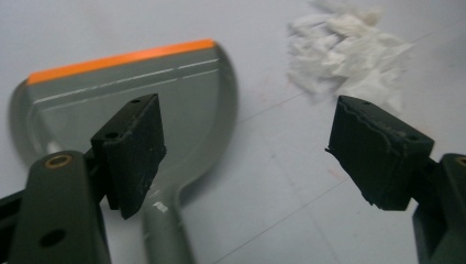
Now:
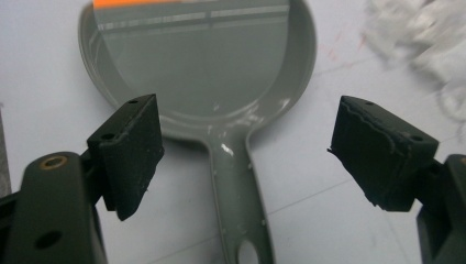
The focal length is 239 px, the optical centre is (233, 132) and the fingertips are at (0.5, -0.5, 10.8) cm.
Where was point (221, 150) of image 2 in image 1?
[154, 209]
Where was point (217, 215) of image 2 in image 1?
out of view
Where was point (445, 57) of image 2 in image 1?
[359, 88]
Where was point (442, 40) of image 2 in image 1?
[352, 74]
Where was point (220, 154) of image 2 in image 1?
[154, 214]
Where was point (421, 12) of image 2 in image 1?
[330, 53]
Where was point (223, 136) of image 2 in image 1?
[155, 196]
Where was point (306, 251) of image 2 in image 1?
out of view
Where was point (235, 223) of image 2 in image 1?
out of view
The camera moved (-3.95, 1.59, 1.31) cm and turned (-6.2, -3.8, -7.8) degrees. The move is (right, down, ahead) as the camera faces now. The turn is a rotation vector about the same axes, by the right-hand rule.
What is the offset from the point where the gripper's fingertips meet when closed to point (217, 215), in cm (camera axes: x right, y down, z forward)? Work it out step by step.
Same point in image 1: out of view, so can't triangulate
Depth by eye: about 17.0 cm
Right of the camera = (x - centre x) * depth / focal length = (217 - 233) * 17.0 / 239 = -1.1 cm
Down from the camera = (y - centre y) * depth / focal length = (215 - 132) * 17.0 / 239 = 5.9 cm
From the fingertips = (right, down, depth) - fingertips = (-1.1, 5.9, 17.0) - (0.5, -0.5, 10.8) = (-1.6, 6.4, 6.2) cm
Is that point where the fingertips would close? no
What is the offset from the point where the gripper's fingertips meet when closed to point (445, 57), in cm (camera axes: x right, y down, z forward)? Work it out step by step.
Same point in image 1: (359, 88)
Lens distortion: small
Without the rotation = (359, 88) rotated by (6.2, 3.8, 7.8) degrees = (390, 78)
Shift in x = 390 - 445 = -55 px
Pixels from centre = 390 - 233 = 157 px
Depth = (focal length * move right - pixels from centre * move ahead) / shift = (239 * (-3.95) - 157 * 1.31) / (-55) = (-944.05 - 205.67) / (-55) = -1149.72 / (-55) = 20.9 cm
Right of the camera: about 18.7 cm
Down from the camera: about -6.6 cm
From the fingertips = (right, down, depth) - fingertips = (18.7, -6.6, 20.9) - (0.5, -0.5, 10.8) = (18.2, -6.1, 10.1) cm
Is that point where the fingertips would close? no
